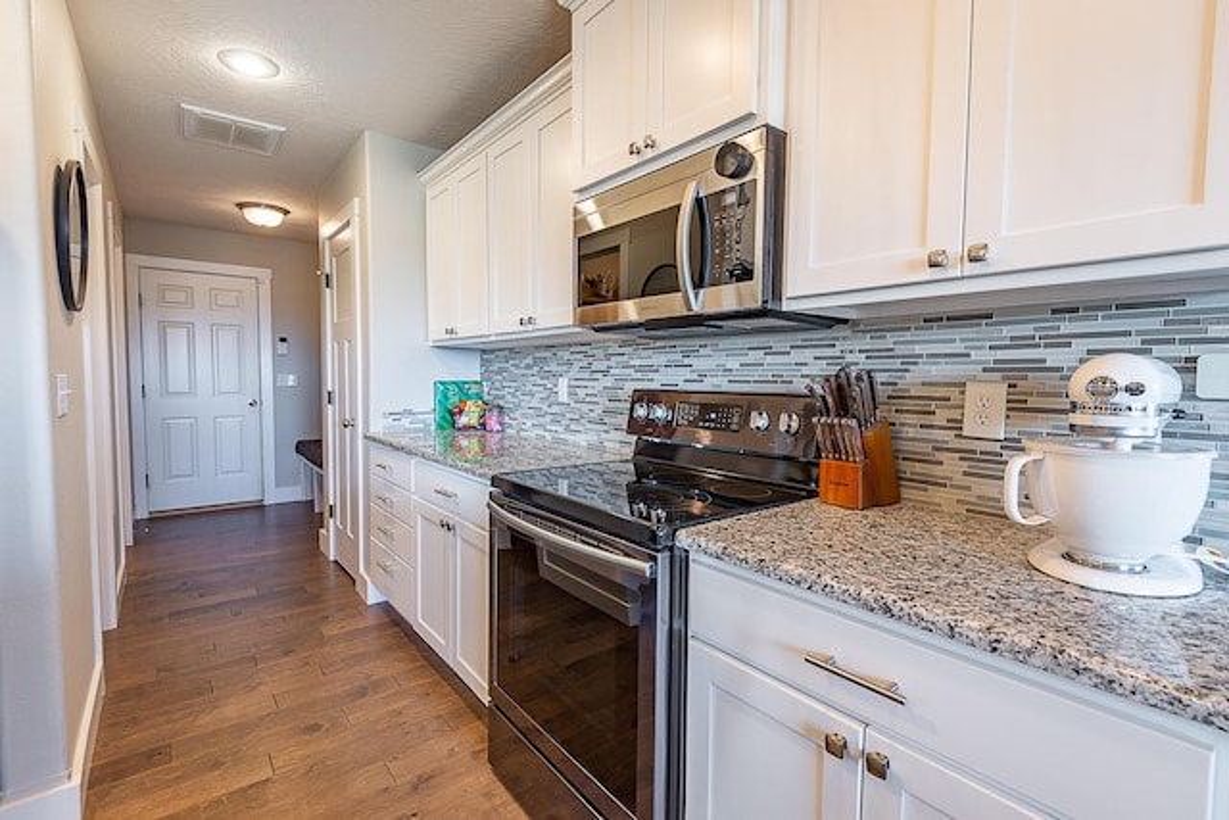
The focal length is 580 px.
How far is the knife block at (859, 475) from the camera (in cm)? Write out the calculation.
Opposite edges: (848, 420), (848, 508)
Physical size ≈ 19.6 cm
Apparent size = 508 − 420 = 88 px
Distance = focal length × physical size ÷ apparent size = 580 × 19.6 ÷ 88 = 129.2 cm
